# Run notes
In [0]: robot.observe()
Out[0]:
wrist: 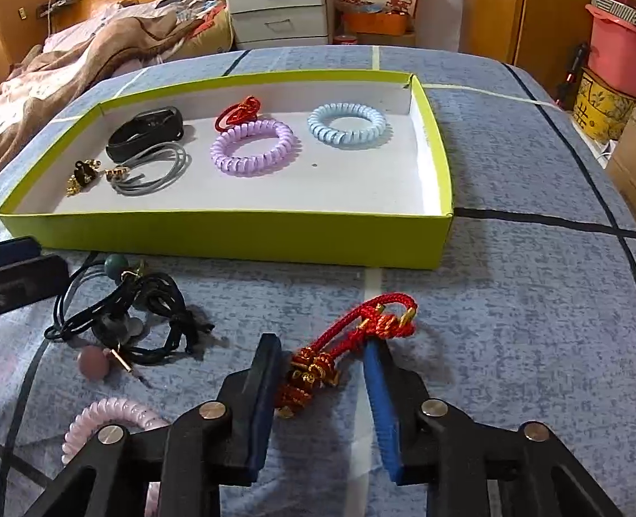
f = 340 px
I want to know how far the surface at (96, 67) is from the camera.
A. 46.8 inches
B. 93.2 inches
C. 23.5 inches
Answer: C. 23.5 inches
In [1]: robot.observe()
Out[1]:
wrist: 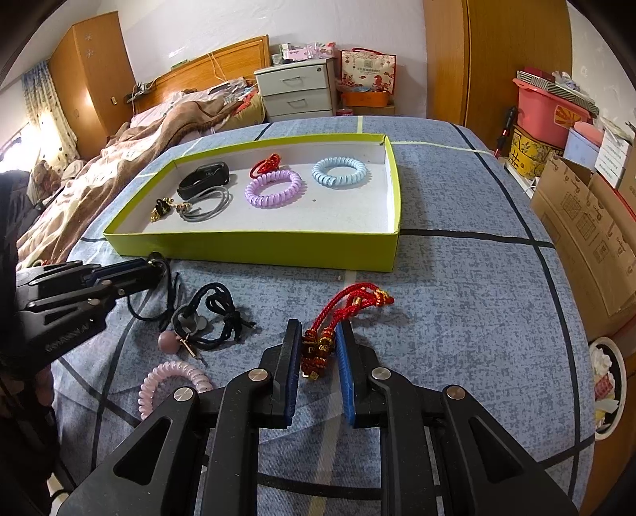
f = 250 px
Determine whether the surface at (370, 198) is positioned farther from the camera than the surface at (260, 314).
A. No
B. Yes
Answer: B. Yes
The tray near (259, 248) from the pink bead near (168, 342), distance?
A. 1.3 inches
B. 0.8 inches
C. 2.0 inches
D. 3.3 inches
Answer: D. 3.3 inches
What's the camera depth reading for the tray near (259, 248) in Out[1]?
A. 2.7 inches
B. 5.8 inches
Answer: B. 5.8 inches
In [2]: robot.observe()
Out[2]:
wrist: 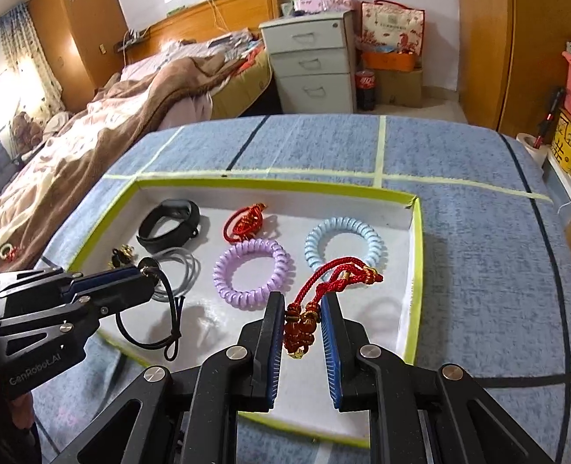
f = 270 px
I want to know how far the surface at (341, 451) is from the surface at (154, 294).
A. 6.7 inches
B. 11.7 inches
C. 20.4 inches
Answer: A. 6.7 inches
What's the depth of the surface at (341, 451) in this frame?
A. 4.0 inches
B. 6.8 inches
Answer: A. 4.0 inches
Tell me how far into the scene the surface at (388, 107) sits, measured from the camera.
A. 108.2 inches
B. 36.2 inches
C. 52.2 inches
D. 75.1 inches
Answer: C. 52.2 inches
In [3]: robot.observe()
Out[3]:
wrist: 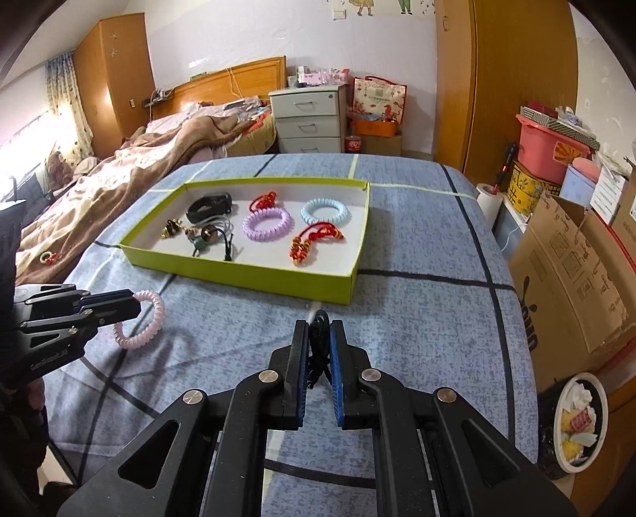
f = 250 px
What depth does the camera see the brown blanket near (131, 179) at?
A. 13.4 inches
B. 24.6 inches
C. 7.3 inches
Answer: B. 24.6 inches
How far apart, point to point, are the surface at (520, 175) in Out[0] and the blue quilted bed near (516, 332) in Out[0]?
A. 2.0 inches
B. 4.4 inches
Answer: B. 4.4 inches
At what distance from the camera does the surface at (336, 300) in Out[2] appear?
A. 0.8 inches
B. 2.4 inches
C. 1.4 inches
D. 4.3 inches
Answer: D. 4.3 inches
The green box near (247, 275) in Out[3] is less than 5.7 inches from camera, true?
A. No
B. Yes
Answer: A. No
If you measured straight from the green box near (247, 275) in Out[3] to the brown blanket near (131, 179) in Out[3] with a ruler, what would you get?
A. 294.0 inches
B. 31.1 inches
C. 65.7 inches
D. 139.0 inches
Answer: B. 31.1 inches
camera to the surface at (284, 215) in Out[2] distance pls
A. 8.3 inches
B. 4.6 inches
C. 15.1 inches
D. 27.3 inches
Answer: A. 8.3 inches
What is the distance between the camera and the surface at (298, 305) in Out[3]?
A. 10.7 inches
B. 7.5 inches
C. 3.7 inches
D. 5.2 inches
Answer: B. 7.5 inches
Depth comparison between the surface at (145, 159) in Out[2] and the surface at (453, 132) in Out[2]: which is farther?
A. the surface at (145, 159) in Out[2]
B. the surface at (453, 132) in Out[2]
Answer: A. the surface at (145, 159) in Out[2]
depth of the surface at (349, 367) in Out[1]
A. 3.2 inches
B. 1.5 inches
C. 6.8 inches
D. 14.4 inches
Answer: A. 3.2 inches
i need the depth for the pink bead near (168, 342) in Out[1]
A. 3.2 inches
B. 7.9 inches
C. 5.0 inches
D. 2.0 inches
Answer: C. 5.0 inches
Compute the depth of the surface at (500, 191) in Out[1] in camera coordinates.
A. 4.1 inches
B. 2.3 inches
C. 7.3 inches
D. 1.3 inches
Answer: C. 7.3 inches
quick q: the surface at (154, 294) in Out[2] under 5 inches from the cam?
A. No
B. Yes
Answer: A. No
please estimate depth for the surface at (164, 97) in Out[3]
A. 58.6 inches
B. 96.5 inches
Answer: A. 58.6 inches
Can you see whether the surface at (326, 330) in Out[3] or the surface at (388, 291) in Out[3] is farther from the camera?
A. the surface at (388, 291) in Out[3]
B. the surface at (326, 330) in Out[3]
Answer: A. the surface at (388, 291) in Out[3]
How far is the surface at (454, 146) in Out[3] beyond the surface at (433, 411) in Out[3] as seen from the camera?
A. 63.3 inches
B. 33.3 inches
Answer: B. 33.3 inches
